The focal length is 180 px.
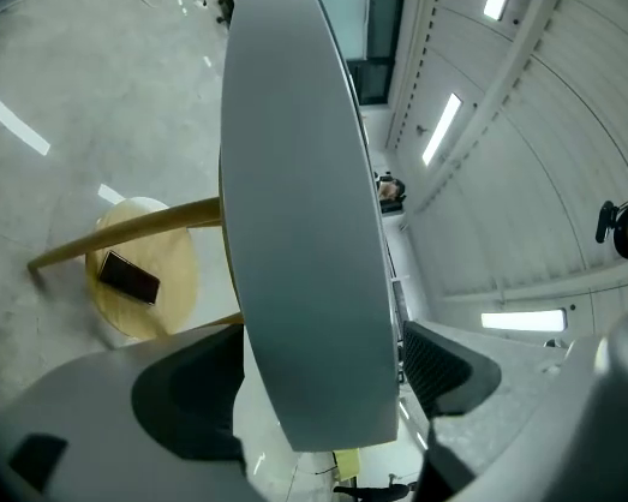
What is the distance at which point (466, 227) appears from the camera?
2651 mm

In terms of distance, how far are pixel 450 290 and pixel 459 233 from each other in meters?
1.413

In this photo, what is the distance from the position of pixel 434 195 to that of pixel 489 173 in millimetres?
1641

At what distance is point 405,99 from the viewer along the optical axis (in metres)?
3.269

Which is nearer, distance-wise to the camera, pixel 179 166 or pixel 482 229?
pixel 179 166

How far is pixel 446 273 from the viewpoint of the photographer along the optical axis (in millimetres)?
3597

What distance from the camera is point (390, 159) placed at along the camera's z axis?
5.022 meters

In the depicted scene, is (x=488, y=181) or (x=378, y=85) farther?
(x=378, y=85)

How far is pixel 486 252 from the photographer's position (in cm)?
224.8

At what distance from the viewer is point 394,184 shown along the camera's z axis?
2043 millimetres

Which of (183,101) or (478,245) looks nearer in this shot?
(183,101)

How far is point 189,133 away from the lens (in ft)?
3.834

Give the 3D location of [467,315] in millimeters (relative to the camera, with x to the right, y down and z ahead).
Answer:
(3076, 1397, 2880)

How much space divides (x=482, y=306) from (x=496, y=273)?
2.509ft

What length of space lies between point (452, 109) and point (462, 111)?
0.522m

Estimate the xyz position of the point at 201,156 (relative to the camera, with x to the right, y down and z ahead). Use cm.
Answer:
(-99.3, -78.6, 132.7)

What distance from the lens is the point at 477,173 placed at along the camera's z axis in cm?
207.5
